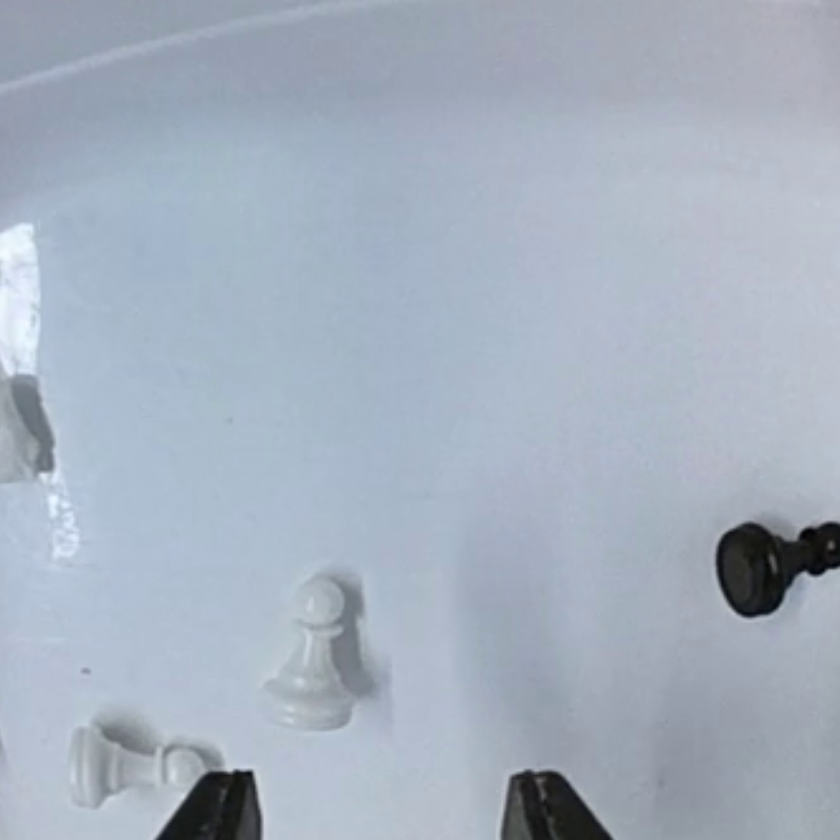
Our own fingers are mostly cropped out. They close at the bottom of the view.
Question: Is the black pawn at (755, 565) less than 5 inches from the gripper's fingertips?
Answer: yep

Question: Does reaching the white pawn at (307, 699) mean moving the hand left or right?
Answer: left

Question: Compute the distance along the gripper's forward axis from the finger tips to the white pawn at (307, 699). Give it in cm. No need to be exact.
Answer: 4 centimeters

